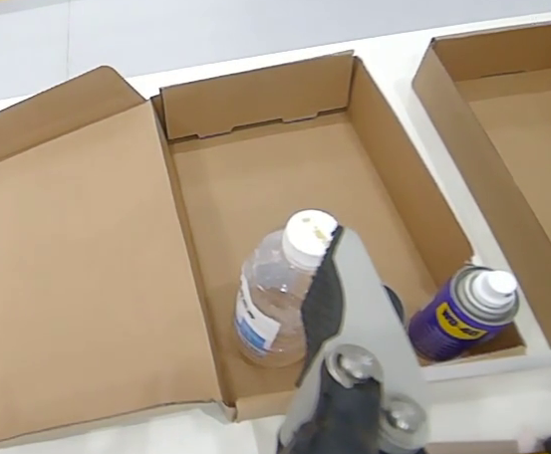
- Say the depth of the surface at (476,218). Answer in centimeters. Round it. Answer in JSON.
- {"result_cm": 53}
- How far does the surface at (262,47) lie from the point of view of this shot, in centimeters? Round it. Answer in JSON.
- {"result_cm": 185}
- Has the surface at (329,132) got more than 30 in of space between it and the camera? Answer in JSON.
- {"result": false}
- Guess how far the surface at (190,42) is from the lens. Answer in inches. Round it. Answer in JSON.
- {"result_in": 73}
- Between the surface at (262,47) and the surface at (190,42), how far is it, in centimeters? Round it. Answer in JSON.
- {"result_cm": 28}
